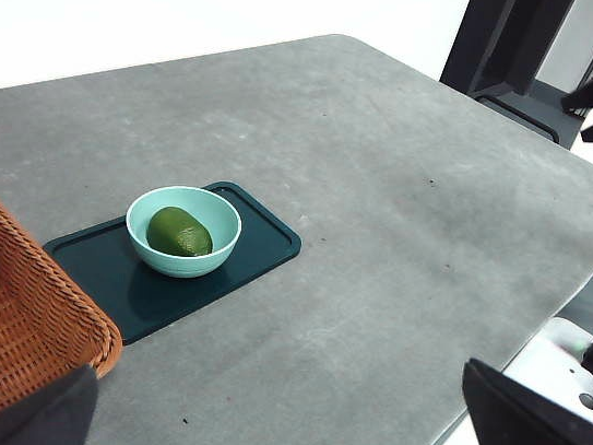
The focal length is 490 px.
Need the left-right offset of the wicker basket at [42, 327] wrt the fingertips. Give it in centimeters. Return JSON. Count left as positive. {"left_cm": 22.2}
How far do I shift left or right to line up with the avocado at [176, 233]? Give it in centimeters. Return JSON. Use signs: + is left. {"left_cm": 11.5}
What is the forward (approach-axis) distance from the jaw tips to the avocado at [176, 233]? Give it in centimeters. Return JSON. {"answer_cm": 40.2}
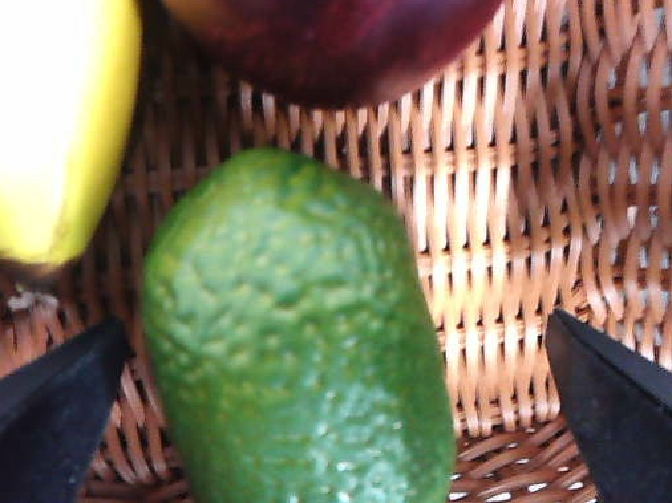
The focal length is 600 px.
Need the left-right offset of the avocado at [291, 337] wrt the fingertips. Give it in centimeters. Return JSON. Count left as positive. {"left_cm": 0.8}
How far do I shift left or right to line up with the brown wicker basket at [571, 167]? Give it in centimeters. Return JSON. Use signs: + is left. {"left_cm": -5.8}
What is the forward (approach-axis) distance from the jaw tips to the brown wicker basket at [571, 167]? Give it in centimeters. Return JSON. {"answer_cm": 3.9}
